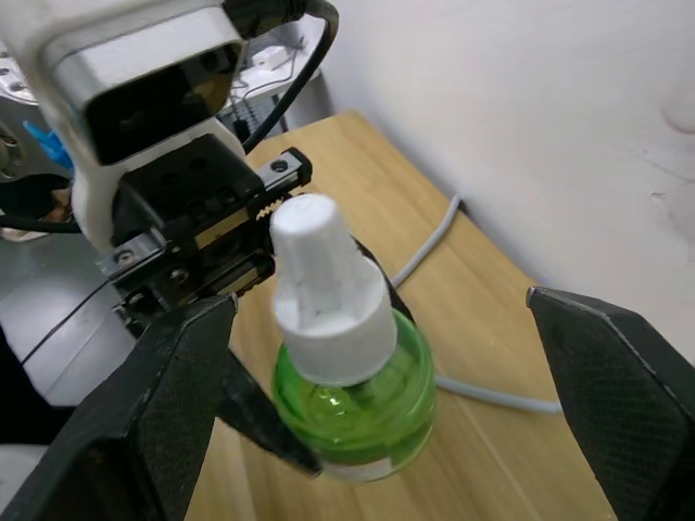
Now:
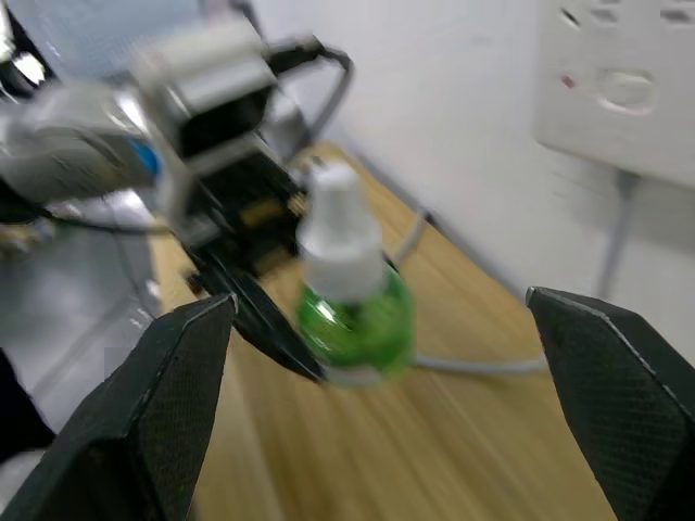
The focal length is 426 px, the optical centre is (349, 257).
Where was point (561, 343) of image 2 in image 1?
on the gripper
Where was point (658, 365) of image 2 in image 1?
on the gripper
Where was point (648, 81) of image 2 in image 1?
out of view
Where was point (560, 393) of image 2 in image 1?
on the gripper
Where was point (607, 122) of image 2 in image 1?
out of view
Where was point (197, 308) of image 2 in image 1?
on the gripper
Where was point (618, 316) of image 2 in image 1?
on the gripper
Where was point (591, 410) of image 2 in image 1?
on the gripper
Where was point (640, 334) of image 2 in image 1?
on the gripper
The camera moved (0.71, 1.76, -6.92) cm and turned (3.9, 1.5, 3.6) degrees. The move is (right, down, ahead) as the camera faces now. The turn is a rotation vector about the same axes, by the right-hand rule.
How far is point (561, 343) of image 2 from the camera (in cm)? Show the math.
In image 1: it moves with the camera, so can't triangulate
Depth ~ 8.9 cm
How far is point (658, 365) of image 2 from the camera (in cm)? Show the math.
In image 1: it moves with the camera, so can't triangulate
Depth ~ 6.4 cm
